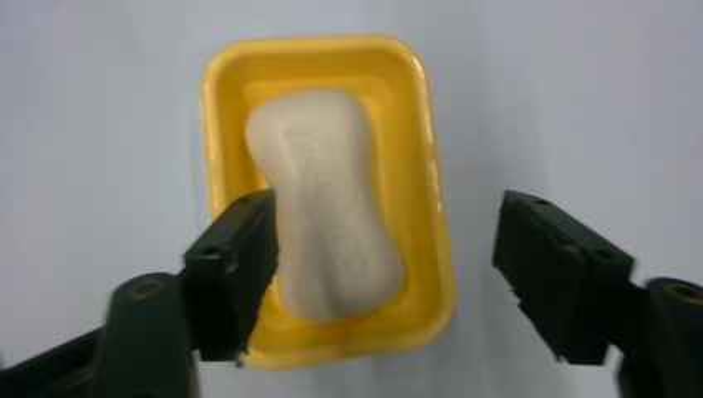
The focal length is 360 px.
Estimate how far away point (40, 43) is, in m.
0.166
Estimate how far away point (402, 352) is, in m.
0.176
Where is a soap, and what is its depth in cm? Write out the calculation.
Pixel: (327, 203)
Endpoints: (300, 91), (349, 315)
Apparent size = sqrt((349 - 300)**2 + (315 - 91)**2) = 229 px
Physical size ~ 8.9 cm
Depth = focal length * physical size / apparent size = 360 * 8.9 / 229 = 14.0 cm
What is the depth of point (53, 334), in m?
0.157
